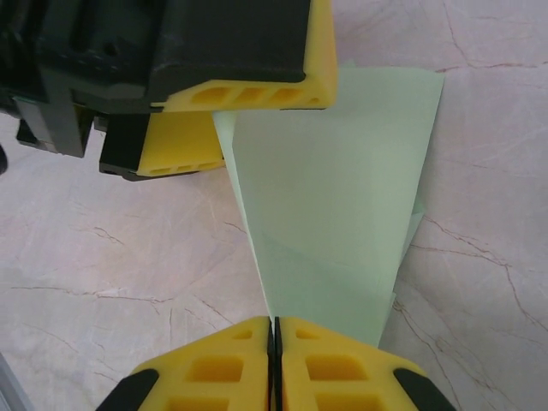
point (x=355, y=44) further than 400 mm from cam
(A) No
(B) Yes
(A)
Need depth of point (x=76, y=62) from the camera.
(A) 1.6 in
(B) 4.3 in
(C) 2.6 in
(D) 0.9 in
(C)
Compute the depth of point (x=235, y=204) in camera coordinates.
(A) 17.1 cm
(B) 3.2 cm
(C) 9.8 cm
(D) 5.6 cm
(A)
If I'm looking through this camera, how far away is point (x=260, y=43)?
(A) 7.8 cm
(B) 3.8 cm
(A)
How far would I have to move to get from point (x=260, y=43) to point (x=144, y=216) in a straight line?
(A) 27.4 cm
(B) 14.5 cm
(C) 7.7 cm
(B)
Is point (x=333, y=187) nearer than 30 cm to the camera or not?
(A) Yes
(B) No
(A)
